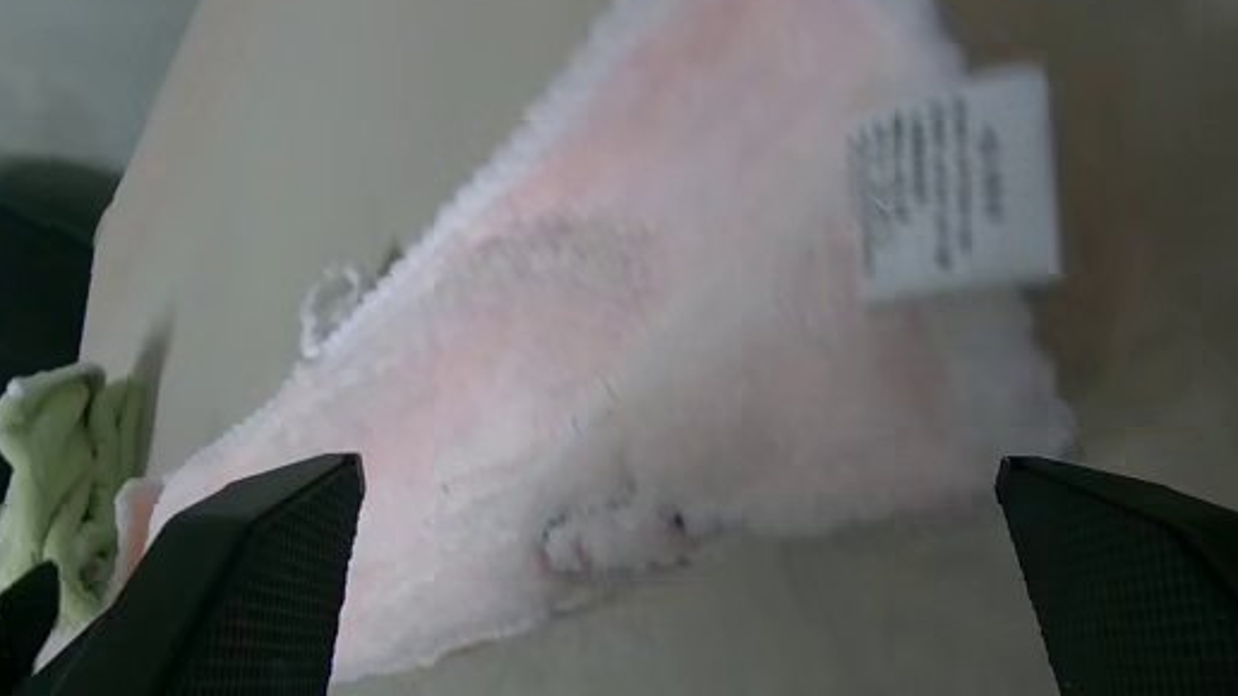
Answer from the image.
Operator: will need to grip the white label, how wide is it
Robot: The estimated width of the white label is 2.2 centimeters.
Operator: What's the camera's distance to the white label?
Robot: Relative to the camera, the white label sits at a depth of 10.2 centimeters.
